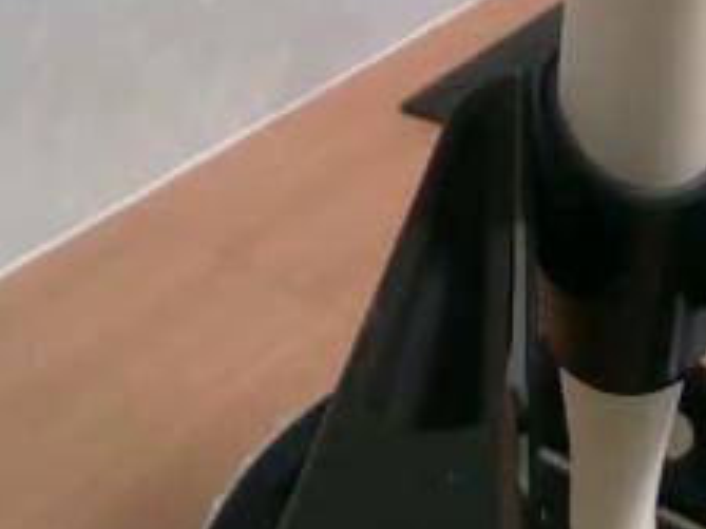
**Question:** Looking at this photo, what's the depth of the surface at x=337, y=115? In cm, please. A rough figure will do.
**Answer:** Roughly 80 cm.

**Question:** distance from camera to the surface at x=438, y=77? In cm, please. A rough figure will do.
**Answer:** Roughly 84 cm.

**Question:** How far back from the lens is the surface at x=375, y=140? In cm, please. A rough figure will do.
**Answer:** Roughly 76 cm.

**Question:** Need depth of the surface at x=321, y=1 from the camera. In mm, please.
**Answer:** Roughly 816 mm.

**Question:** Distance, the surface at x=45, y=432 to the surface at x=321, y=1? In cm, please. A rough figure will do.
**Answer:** Roughly 41 cm.

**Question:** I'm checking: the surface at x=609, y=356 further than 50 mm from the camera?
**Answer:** Yes.

